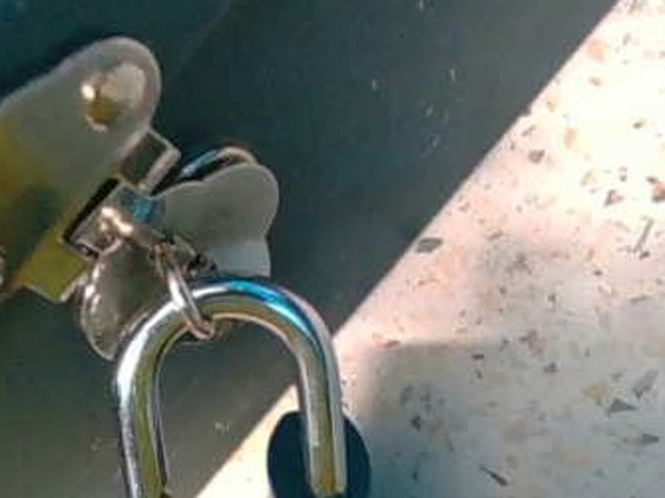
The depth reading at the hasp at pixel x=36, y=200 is 2 inches.
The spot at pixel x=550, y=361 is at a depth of 4 inches.
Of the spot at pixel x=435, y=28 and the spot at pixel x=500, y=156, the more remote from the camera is the spot at pixel x=500, y=156.
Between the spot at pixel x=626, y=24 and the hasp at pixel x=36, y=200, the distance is 3 inches.
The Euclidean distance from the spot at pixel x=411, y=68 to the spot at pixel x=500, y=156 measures 1 inch.
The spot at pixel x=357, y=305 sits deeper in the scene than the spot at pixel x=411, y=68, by 1 inch.
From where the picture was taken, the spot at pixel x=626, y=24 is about 4 inches away.
